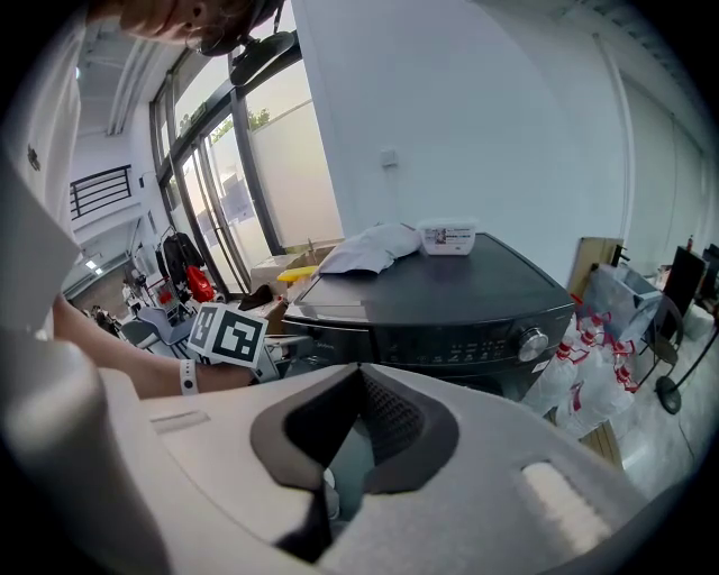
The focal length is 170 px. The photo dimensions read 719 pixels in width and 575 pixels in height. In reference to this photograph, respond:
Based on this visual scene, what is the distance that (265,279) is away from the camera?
1355 millimetres

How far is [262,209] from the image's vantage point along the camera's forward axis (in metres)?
1.511

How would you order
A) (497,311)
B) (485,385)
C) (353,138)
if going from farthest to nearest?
(353,138) > (485,385) > (497,311)

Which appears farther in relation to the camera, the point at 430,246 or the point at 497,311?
the point at 430,246

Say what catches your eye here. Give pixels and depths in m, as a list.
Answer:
- white box [447,236]: 0.413 m

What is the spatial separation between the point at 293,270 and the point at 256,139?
1418 millimetres

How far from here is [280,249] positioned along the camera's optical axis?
172.9 centimetres

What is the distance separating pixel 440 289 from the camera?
12.60 inches

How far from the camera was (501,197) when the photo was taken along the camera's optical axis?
72.2 centimetres

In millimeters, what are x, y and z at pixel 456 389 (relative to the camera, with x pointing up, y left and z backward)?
(-50, -47, -67)

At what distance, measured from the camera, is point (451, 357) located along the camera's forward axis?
10.18 inches

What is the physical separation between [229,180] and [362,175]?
1.637 meters

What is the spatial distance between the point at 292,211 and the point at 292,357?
1567 mm

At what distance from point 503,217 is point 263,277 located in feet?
5.910

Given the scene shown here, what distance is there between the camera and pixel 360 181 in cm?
92.0

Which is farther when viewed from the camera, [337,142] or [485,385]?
[337,142]

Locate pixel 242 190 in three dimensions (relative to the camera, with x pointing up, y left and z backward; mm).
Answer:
(1010, 1240, -1480)

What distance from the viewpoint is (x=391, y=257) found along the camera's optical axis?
1.522 ft
